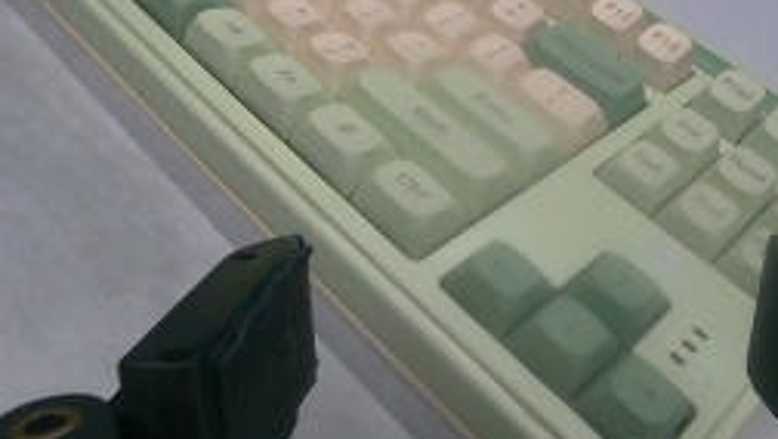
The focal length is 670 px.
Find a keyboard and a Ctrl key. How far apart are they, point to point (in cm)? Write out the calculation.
Keyboard: at (532, 168), depth ≈ 16.8 cm
Ctrl key: at (405, 202), depth ≈ 14.8 cm
Gap across the image ≈ 3.2 cm
Depth gap = 16.8 - 14.8 = 2.0 cm
Straight-line distance = √(gap across the image² + depth gap²) = √(3.2² + 2.0²) = 3.8 cm
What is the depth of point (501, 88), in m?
0.186
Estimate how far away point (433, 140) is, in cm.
16.2
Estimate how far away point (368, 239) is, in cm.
14.8
